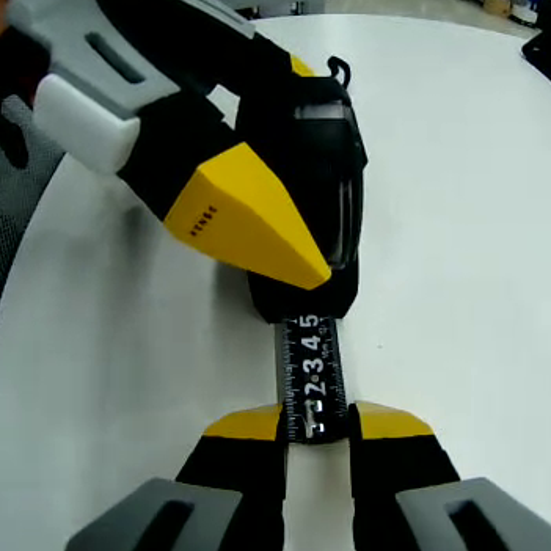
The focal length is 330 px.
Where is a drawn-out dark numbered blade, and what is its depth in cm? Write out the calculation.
Location: (311, 377)
Opposite edges: (279, 383), (342, 375)
Size in the image = sqrt((342 - 279)^2 + (383 - 375)^2) = 64 px
Actual size: about 2.3 cm
Distance from the camera = focal length * actual size / size in the image = 330 * 2.3 / 64 = 11.9 cm
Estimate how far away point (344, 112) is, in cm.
9.9
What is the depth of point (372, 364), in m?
0.133
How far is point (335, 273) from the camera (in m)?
0.126
